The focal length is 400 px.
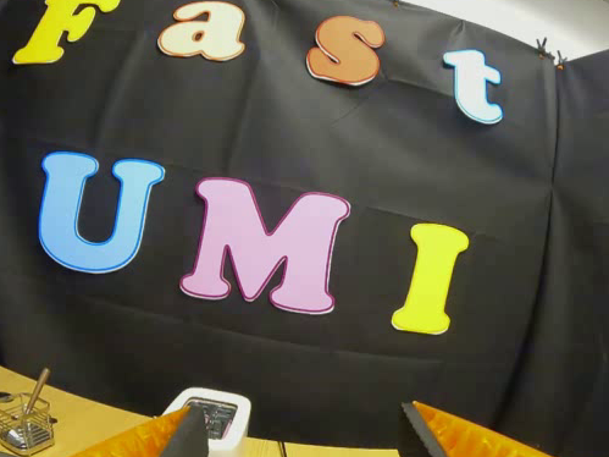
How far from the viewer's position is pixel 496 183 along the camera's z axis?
1063mm

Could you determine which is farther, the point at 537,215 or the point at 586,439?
the point at 537,215

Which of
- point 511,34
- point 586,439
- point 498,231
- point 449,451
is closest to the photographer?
point 449,451

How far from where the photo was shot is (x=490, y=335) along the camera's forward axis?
987 mm

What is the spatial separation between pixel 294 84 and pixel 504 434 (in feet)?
4.271

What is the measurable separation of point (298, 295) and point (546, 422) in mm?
817

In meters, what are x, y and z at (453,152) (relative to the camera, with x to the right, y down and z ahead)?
(0.427, -0.249, 1.062)

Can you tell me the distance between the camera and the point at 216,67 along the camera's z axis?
1021mm

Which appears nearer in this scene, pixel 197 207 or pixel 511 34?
pixel 197 207

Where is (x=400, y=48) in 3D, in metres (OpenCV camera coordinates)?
(0.309, -0.653, 1.120)

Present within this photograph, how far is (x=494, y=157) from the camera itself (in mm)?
1081

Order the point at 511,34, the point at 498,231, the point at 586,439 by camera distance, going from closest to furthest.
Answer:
the point at 586,439 → the point at 498,231 → the point at 511,34

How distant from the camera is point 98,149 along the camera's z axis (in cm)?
91.8

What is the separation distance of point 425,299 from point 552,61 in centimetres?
120.9

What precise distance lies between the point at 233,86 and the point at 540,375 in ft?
4.148

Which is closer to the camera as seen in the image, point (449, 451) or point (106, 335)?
point (449, 451)

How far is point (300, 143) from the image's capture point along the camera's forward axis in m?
1.011

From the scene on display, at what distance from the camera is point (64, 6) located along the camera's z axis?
901 millimetres

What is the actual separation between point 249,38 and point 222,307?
0.867 meters

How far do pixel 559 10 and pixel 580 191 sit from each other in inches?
55.72

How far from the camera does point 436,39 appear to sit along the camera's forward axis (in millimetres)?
1152

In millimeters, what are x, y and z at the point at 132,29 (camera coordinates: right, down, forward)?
(-508, -672, 958)

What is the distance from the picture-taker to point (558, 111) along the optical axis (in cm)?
116.1
